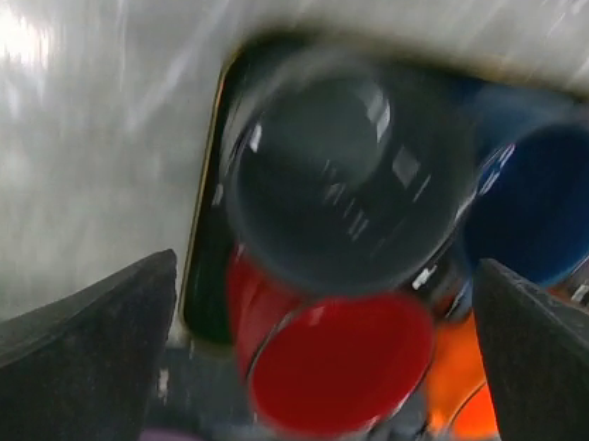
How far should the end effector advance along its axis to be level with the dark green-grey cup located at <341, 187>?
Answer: 93 mm
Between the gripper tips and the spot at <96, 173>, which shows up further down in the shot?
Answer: the gripper tips
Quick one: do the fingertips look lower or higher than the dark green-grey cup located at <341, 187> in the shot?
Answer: lower
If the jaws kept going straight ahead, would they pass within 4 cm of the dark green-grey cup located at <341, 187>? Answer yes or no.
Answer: no
